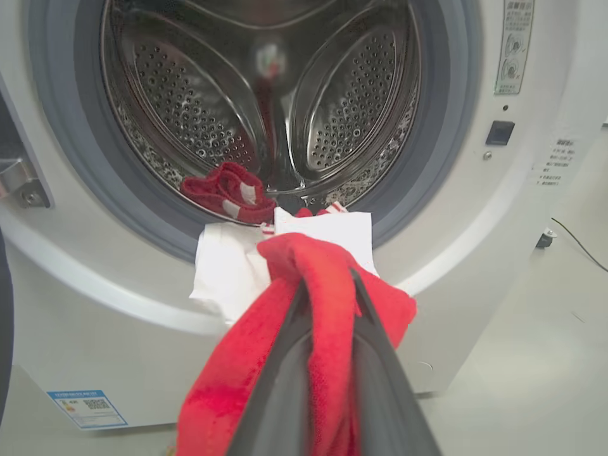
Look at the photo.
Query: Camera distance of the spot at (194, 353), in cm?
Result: Looks like 36.4 cm.
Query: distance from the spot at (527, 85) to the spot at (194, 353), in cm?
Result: Straight line: 42.2 cm.
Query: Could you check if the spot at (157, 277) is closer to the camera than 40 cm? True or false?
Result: true
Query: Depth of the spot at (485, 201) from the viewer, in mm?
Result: 294 mm from the camera.
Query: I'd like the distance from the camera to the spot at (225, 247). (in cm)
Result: I'd say 30.0 cm.
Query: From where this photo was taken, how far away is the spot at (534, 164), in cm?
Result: Approximately 25.8 cm.
